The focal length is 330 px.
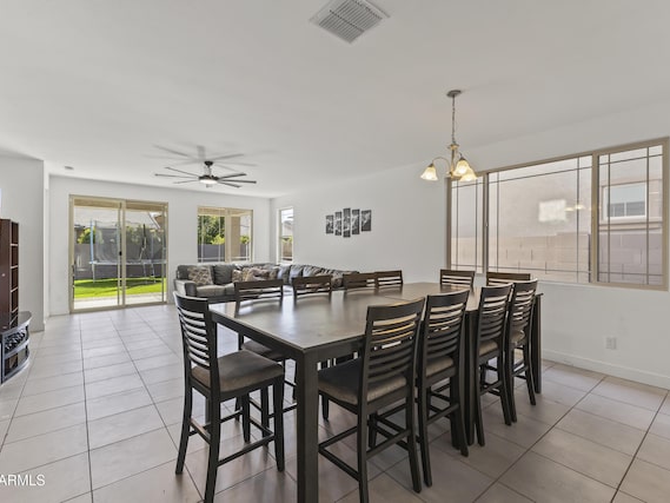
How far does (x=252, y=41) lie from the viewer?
6.86 ft

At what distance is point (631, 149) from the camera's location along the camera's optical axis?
10.5 ft

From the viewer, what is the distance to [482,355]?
2.31m

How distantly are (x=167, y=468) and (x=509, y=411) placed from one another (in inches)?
91.6

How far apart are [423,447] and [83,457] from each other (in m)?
2.06

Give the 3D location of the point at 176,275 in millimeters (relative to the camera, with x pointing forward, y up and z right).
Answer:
(7189, -507, -3434)

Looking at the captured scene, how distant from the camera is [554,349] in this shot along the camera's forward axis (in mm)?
3669

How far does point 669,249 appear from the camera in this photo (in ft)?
9.80

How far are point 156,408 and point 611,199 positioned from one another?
473cm

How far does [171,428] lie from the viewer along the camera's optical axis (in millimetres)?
2377

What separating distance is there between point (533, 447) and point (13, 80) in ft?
15.1

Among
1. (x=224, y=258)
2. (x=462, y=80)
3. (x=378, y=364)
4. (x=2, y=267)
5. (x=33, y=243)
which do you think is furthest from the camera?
(x=224, y=258)

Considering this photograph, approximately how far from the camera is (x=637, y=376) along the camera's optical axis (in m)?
3.13

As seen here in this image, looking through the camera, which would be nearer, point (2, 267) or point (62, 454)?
point (62, 454)

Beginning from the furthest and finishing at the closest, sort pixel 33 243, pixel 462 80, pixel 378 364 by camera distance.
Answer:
pixel 33 243 > pixel 462 80 > pixel 378 364

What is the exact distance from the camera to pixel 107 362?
3700 mm

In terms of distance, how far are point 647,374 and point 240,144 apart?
16.2 feet

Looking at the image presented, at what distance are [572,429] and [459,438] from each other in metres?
0.95

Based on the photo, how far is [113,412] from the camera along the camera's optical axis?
259 centimetres

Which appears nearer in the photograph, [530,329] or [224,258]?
[530,329]

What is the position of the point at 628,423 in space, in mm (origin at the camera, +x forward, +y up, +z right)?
(2422, -1267, 2164)

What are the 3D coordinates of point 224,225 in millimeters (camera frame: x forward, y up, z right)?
(8190, 642, -2726)

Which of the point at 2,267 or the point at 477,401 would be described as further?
the point at 2,267
